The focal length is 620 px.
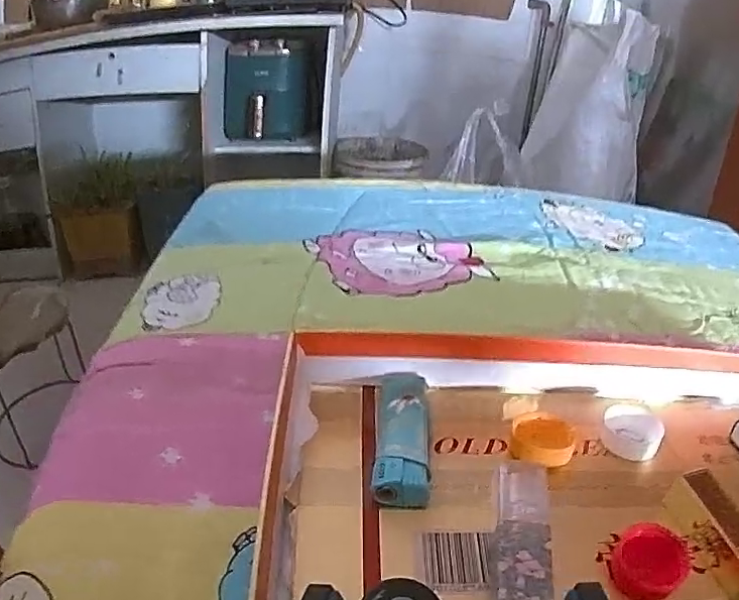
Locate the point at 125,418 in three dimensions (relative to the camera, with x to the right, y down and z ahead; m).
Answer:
(-0.120, 0.052, 0.282)

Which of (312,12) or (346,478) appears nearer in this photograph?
(346,478)

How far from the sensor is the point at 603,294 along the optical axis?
40.9 cm

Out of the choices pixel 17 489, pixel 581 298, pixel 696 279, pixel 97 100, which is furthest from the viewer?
pixel 97 100

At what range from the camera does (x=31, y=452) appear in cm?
114.8

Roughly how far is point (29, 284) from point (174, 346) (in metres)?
1.732

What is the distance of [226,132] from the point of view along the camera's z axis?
166.9 cm

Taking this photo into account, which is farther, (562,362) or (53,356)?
(53,356)

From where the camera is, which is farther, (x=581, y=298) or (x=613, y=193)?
(x=613, y=193)

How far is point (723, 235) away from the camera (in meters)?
0.562

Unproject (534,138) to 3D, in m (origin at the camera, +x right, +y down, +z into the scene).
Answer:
(0.410, -0.432, 1.537)

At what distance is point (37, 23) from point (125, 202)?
0.630 meters

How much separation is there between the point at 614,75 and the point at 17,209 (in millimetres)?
1709

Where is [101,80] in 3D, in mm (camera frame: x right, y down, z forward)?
(-718, -614, 1477)

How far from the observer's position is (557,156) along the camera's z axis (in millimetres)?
1428

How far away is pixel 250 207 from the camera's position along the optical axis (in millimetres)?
528

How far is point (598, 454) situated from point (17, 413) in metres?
1.352

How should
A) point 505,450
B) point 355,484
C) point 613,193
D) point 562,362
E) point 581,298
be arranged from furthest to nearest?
point 613,193
point 581,298
point 562,362
point 505,450
point 355,484

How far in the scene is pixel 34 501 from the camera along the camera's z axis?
23.4 cm

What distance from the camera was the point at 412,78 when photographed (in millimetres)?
1933

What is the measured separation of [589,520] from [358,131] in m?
1.904

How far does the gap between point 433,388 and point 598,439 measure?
8.5 cm

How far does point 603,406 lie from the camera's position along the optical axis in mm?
296
